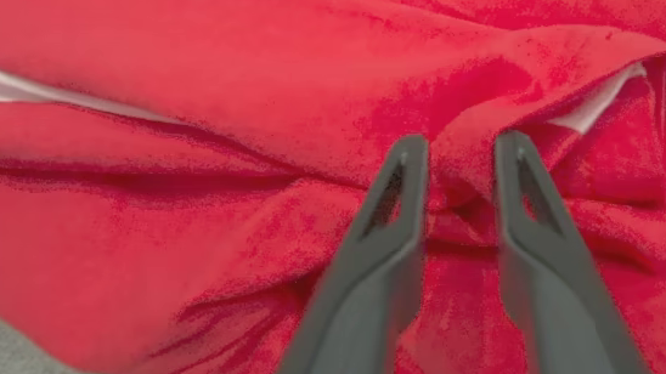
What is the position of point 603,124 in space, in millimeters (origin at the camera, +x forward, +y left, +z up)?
(106, -51, 11)

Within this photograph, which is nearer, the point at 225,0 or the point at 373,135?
the point at 373,135

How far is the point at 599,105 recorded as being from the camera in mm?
105

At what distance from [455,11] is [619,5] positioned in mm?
40

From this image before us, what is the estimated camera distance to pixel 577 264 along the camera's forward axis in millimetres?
73

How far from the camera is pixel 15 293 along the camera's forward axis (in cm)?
17.6

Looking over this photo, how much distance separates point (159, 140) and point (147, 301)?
0.038 metres

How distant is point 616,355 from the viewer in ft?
0.204

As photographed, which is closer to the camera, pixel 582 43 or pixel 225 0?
pixel 582 43

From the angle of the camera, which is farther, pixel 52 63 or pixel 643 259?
pixel 52 63

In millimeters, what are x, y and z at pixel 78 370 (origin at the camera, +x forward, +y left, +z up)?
(165, 60, -44)

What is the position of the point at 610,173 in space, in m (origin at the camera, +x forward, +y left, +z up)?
(0.106, -0.052, 0.002)

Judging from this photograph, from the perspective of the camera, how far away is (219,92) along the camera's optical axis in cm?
14.0

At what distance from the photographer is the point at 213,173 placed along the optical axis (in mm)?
152

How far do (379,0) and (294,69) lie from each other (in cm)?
3.3

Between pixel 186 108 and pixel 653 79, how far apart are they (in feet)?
0.334

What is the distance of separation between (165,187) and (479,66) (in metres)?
0.091

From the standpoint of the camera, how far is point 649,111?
0.105 m

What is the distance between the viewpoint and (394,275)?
7.9 centimetres

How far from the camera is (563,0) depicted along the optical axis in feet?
0.426
